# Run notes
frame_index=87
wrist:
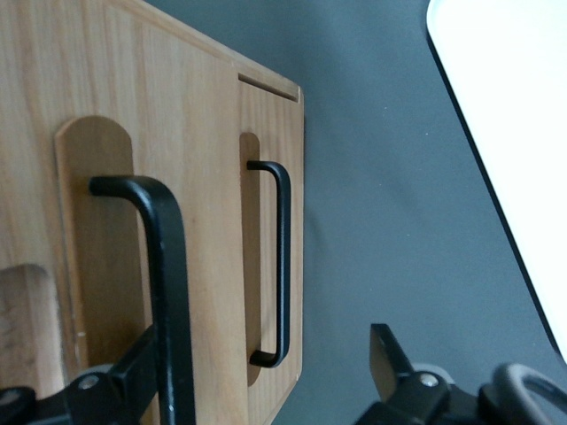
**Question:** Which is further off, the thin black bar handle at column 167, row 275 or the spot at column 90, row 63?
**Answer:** The spot at column 90, row 63.

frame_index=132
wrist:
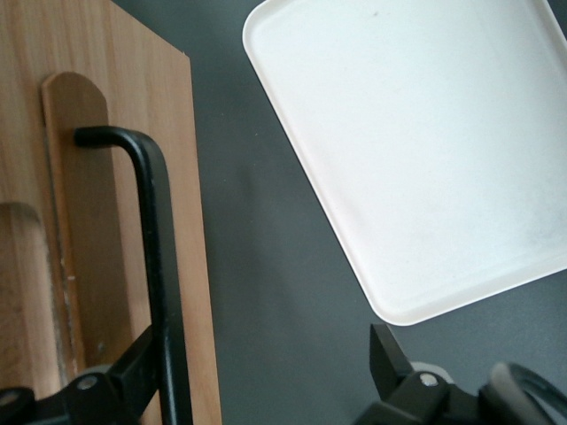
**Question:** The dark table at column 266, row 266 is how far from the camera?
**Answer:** About 41.4 centimetres.

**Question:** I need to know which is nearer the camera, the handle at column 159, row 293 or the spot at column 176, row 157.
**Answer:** The handle at column 159, row 293.

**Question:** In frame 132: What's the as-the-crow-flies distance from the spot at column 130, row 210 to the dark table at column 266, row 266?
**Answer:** About 26.4 centimetres.

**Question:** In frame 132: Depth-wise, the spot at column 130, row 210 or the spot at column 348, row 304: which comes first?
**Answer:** The spot at column 130, row 210.

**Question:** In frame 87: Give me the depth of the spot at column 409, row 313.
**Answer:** About 36.6 centimetres.

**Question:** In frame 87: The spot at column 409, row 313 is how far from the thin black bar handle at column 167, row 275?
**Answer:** About 31.5 centimetres.

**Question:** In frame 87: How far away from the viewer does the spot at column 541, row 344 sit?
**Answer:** About 31.9 centimetres.

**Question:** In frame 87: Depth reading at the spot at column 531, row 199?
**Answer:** About 30.3 centimetres.

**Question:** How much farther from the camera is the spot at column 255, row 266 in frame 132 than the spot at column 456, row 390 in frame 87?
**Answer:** 31.8 centimetres.

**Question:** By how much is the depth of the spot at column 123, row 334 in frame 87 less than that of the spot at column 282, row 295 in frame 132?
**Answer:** 26.4 centimetres.

